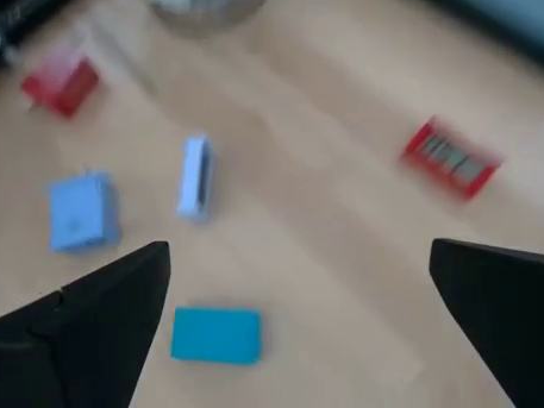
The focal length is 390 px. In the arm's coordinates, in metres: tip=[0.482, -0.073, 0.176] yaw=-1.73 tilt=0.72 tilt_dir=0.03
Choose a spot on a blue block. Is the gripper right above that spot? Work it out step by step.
Blue block: at (216, 332)
Spot straight below the gripper: (324, 303)
Error right in the picture ≈ -0.076 m
Error up in the picture ≈ -0.020 m
Picture right, in the arm's axes = (cos(yaw), sin(yaw)) = (cos(-1.73), sin(-1.73)) = (-0.159, -0.987)
Picture up, in the arm's axes = (-sin(yaw), cos(yaw)) = (0.987, -0.159)
Move = error right × picture right + error up × picture up = -0.076 × (-0.159, -0.987) + (-0.020) × (0.987, -0.159) = (-0.008, 0.078) m
Target = tip + move = (0.482, -0.073) + (-0.008, 0.078) = (0.474, 0.005) m
Distance to move = √((-0.008)² + 0.078²) = 0.078 m
Lined up (within 0.02 m)? 0.078 ≥ 0.02, so no
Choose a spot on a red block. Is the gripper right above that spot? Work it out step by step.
Red block: at (57, 86)
Spot straight below the gripper: (324, 303)
Error right in the picture ≈ -0.230 m
Error up in the picture ≈ 0.187 m
Picture right, in the arm's axes = (cos(yaw), sin(yaw)) = (cos(-1.73), sin(-1.73)) = (-0.159, -0.987)
Picture up, in the arm's axes = (-sin(yaw), cos(yaw)) = (0.987, -0.159)
Move = error right × picture right + error up × picture up = -0.230 × (-0.159, -0.987) + 0.187 × (0.987, -0.159) = (0.221, 0.197) m
Target = tip + move = (0.482, -0.073) + (0.221, 0.197) = (0.703, 0.124) m
Distance to move = √(0.221² + 0.197²) = 0.296 m
Lined up (within 0.02 m)? 0.296 ≥ 0.02, so no
